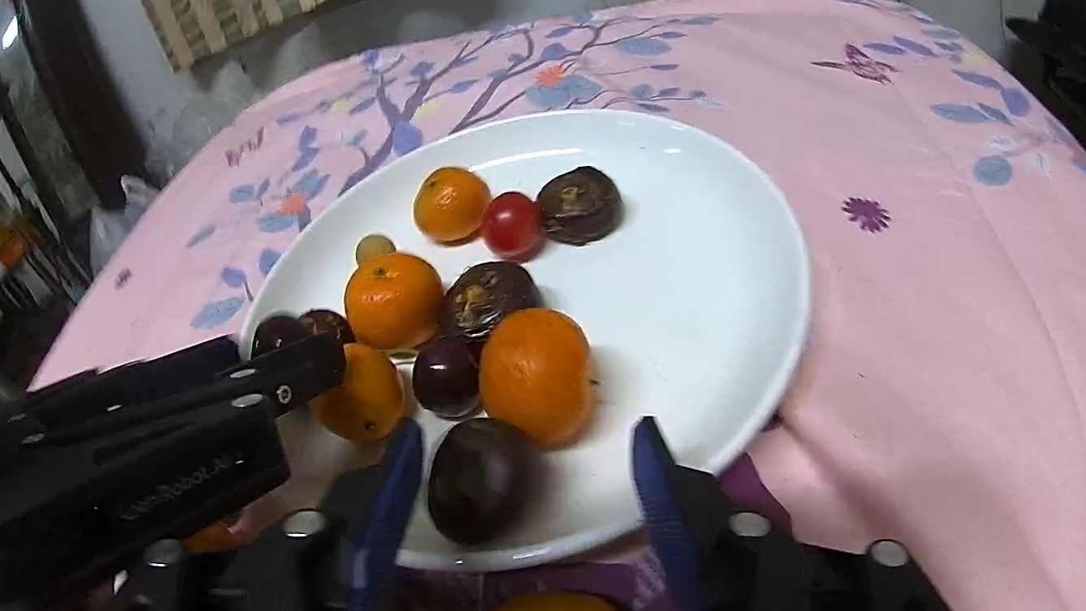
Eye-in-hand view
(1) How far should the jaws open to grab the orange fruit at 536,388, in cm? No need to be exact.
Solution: It's about 4 centimeters across.
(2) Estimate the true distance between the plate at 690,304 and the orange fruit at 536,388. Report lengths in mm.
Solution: Best guess: 84 millimeters.
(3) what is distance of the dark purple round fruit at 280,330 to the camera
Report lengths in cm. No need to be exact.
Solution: It's about 18 centimeters away.
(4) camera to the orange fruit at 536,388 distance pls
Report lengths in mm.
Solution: It's 152 millimeters away.
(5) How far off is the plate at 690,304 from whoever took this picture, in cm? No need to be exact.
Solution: 20 centimeters, roughly.
